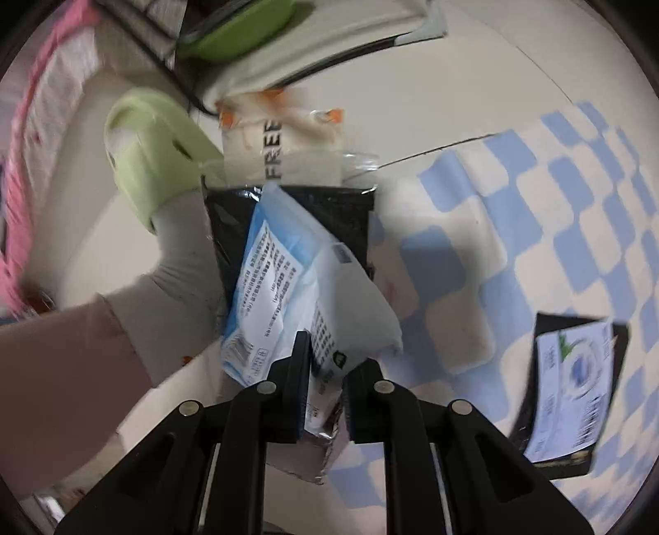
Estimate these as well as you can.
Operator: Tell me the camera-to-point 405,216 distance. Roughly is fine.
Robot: about 221 mm
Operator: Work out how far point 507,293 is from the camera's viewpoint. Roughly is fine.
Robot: about 166 mm
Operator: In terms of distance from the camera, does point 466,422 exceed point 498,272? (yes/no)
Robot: no
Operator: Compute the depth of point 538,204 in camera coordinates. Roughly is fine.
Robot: about 156 mm
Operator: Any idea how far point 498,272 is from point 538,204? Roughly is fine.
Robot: about 74 mm
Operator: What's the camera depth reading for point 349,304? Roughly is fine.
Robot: about 88 mm
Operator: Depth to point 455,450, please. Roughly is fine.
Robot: about 50 mm
